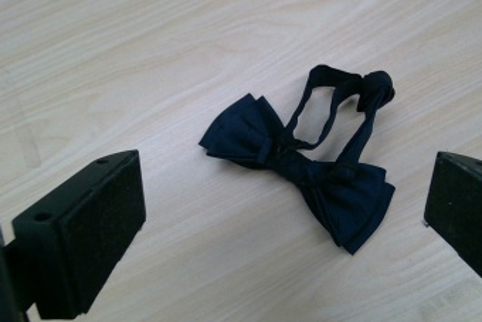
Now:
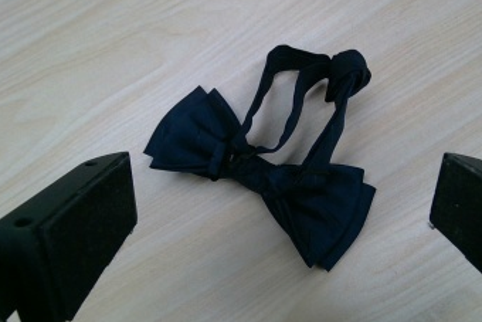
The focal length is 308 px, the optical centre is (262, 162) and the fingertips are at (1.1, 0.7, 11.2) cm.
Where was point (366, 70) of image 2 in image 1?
[392, 88]
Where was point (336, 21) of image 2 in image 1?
[365, 50]
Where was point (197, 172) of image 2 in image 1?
[247, 161]
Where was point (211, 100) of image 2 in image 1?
[259, 105]
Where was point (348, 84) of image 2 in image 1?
[377, 97]
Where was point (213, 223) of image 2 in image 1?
[254, 208]
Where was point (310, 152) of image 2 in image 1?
[343, 152]
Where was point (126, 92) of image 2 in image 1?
[186, 95]
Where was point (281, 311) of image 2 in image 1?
[309, 288]
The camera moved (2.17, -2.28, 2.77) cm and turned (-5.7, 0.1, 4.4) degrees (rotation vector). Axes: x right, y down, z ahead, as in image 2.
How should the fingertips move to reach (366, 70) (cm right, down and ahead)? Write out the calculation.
Match in image 1: (392, 88)
Lens distortion: small
Corrected for the turn = (392, 88) rotated by (5.7, -0.1, -4.4) degrees = (388, 45)
Shift in y = 45 - 70 = -25 px
Pixels from centre = 45 - 162 = -117 px
Depth = (focal length * move down - pixels from centre * move ahead) / shift = (308 * (-2.28) - (-117) * 2.77) / (-25) = (-702.24 - (-324.09)) / (-25) = -378.15 / (-25) = 15.1 cm
Right of the camera = (x - centre x) * depth / focal length = (366 - 262) * 15.1 / 308 = 5.1 cm
Down from the camera = (y - centre y) * depth / focal length = (70 - 162) * 15.1 / 308 = -4.5 cm
Offset = (right, down, depth) - fingertips = (5.1, -4.5, 15.1) - (1.1, 0.7, 11.2) = (4.0, -5.2, 3.9) cm
Would closing now pinch that exact spot? no
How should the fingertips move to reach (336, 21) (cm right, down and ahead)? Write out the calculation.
Match in image 1: (365, 50)
Lens distortion: small
Corrected for the turn = (365, 50) rotated by (5.7, -0.1, -4.4) degrees = (358, 6)
Shift in x = 358 - 336 = 22 px
Pixels from centre = 358 - 262 = 96 px
Depth = (focal length * move right - pixels from centre * move ahead) / shift = (308 * 2.17 - 96 * 2.77) / 22 = (668.36 - 265.92) / 22 = 402.44 / 22 = 18.3 cm
Right of the camera = (x - centre x) * depth / focal length = (336 - 262) * 18.3 / 308 = 4.4 cm
Down from the camera = (y - centre y) * depth / focal length = (21 - 162) * 18.3 / 308 = -8.4 cm
Offset = (right, down, depth) - fingertips = (4.4, -8.4, 18.3) - (1.1, 0.7, 11.2) = (3.3, -9.1, 7.1) cm
Would closing now pinch that exact spot? no
